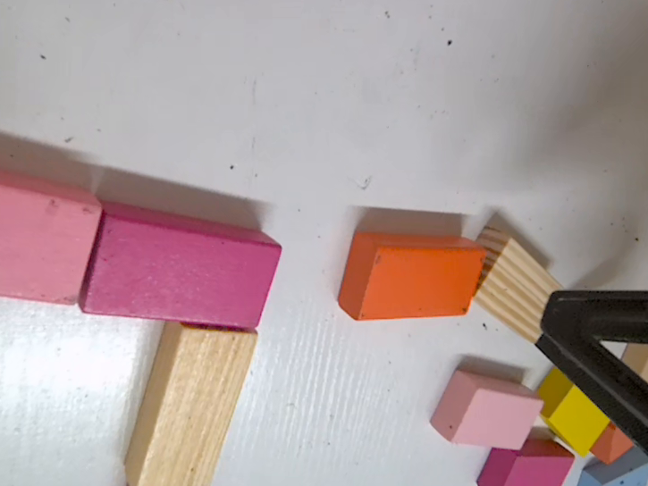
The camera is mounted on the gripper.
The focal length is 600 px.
- need width of the magenta block at <174, 268>
[A] 6.6 centimetres
[B] 3.1 centimetres
- [B]
- What's the actual width across the orange block at <407, 275>?
[A] 3.1 centimetres
[B] 5.1 centimetres
- [A]
- To grasp the light pink block at <483, 413>, what opening width is needed?
[A] 1.6 centimetres
[B] 3.3 centimetres
[C] 15.1 centimetres
[D] 7.1 centimetres
- [B]
- Which of the orange block at <407, 275> and the magenta block at <174, 268> is at the greater distance from the camera?
[A] the orange block
[B] the magenta block
- [A]
